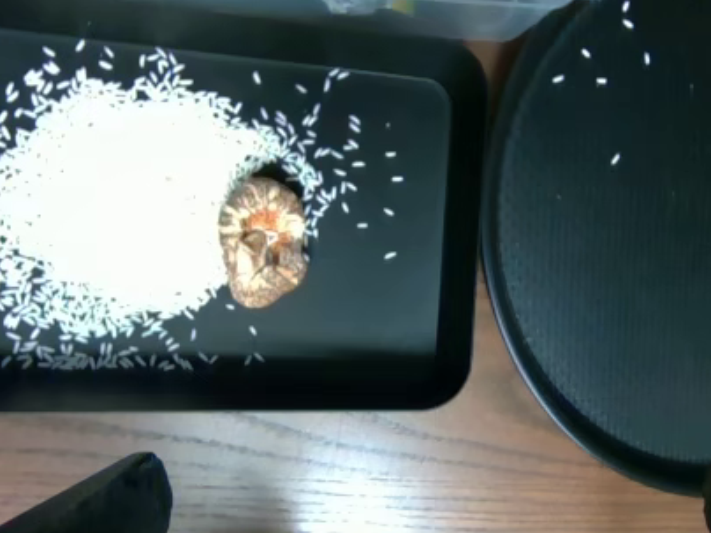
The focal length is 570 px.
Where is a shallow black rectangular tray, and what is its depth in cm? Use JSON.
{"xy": [361, 340], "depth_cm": 32.2}
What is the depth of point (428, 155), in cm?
31.9
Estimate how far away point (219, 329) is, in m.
0.304
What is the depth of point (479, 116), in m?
0.307
